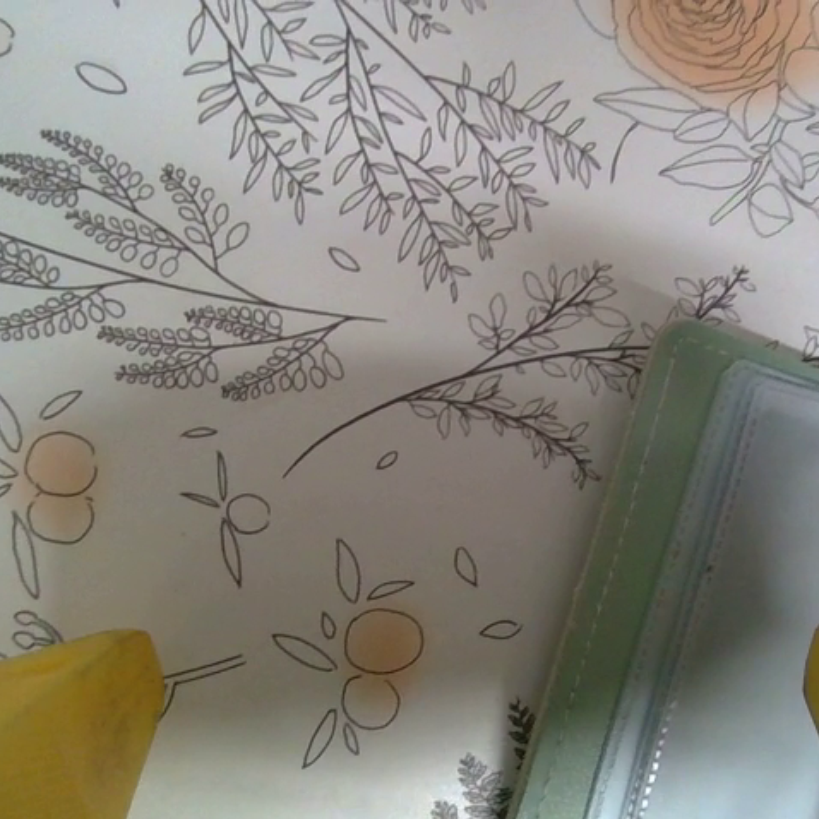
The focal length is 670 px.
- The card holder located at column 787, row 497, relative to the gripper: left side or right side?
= right
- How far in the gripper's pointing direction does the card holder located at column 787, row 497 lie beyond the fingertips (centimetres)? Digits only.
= 1.9
